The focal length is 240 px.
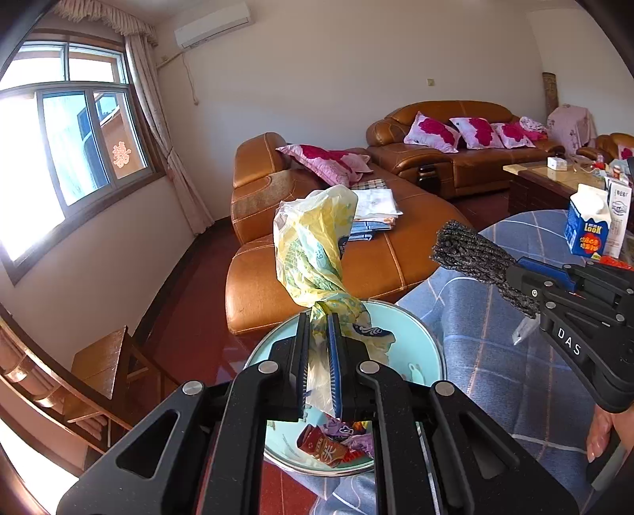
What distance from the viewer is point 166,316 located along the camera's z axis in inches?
58.51

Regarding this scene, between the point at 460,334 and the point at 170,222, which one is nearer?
the point at 460,334

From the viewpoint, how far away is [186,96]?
6.061ft

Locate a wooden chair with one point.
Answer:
(103, 369)

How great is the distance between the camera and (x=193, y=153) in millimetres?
2159

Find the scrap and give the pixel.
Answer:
(471,249)

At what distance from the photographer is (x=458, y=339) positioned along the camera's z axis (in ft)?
0.666

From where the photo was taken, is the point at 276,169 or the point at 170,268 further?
the point at 170,268

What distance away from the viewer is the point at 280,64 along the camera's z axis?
1837mm

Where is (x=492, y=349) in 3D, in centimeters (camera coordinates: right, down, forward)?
(16.5, 8.4, 17.6)

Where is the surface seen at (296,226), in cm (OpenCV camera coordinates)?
(-1.2, -2.0, 14.5)

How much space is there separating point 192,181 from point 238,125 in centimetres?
76.7

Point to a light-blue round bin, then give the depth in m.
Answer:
[420, 356], 0.251 m

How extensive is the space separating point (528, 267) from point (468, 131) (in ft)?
7.807

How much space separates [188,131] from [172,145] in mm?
222

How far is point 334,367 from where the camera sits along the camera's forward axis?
8.2 cm

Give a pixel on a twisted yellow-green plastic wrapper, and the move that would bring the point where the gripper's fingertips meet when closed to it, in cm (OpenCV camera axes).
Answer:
[313,246], offset (-0.2, -4.3, 0.8)

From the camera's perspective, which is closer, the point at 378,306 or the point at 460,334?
the point at 460,334

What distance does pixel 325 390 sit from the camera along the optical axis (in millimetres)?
103

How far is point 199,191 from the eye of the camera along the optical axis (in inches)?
92.85

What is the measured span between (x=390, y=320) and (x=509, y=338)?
0.495 ft
